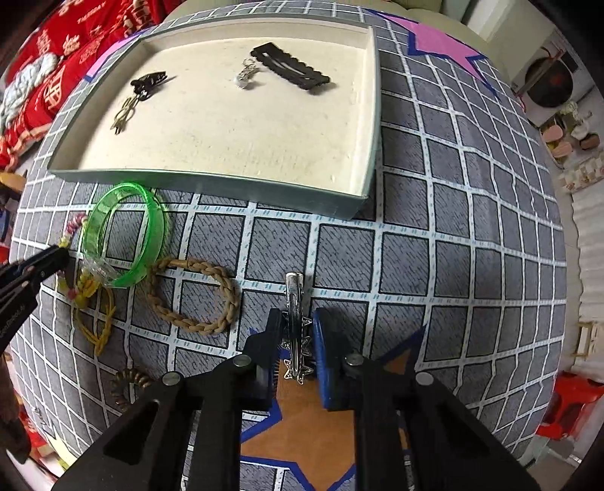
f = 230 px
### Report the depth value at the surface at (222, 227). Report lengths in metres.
0.129 metres.

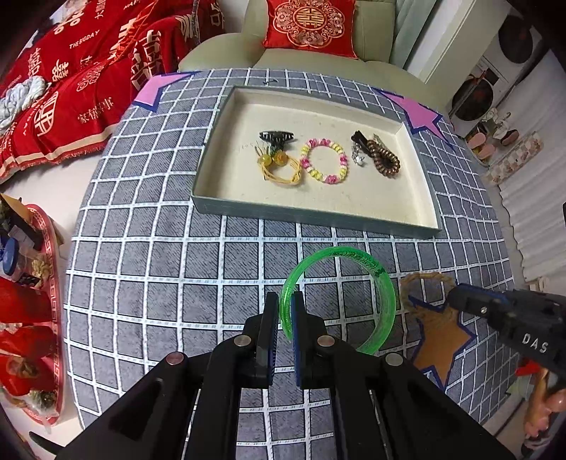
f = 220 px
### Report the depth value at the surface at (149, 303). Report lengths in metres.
0.178 metres.

